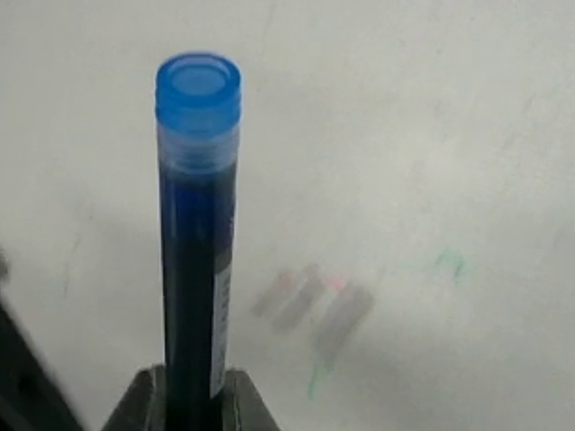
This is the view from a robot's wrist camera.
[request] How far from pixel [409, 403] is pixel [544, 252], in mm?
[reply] Just about 94 mm.
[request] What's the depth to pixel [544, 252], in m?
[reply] 0.335 m.
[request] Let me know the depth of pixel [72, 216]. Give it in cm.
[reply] 54.0 cm.
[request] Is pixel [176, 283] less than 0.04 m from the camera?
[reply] No
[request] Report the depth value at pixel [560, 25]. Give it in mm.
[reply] The depth is 351 mm.
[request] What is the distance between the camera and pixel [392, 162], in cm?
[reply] I'd estimate 38.9 cm.
